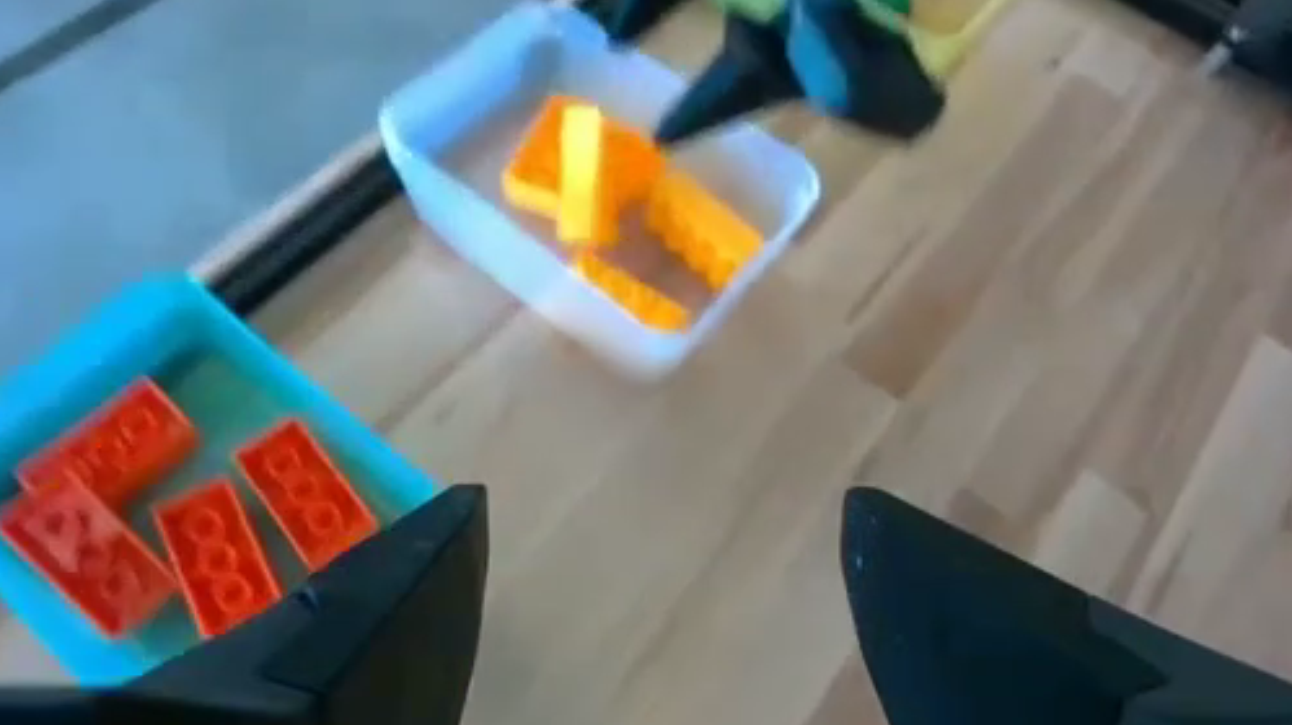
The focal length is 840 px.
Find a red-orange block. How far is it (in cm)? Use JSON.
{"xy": [301, 488], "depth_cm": 35.2}
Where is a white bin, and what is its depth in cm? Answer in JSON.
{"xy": [456, 117], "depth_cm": 44.6}
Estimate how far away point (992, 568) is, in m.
0.081
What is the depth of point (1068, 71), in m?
0.534
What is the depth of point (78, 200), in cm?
144.8
